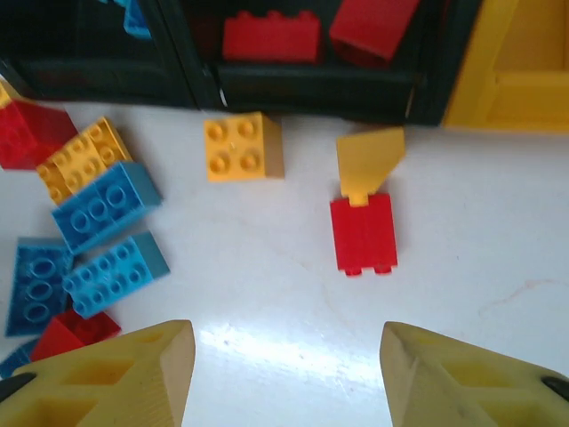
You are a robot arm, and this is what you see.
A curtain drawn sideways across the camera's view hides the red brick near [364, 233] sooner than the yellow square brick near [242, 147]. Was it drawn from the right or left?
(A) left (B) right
B
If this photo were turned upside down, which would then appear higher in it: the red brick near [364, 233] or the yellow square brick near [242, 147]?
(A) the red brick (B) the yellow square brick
A
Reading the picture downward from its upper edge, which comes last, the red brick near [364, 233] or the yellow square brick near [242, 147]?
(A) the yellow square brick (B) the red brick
B
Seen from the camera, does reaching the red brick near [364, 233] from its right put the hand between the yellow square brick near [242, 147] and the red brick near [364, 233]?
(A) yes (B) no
B
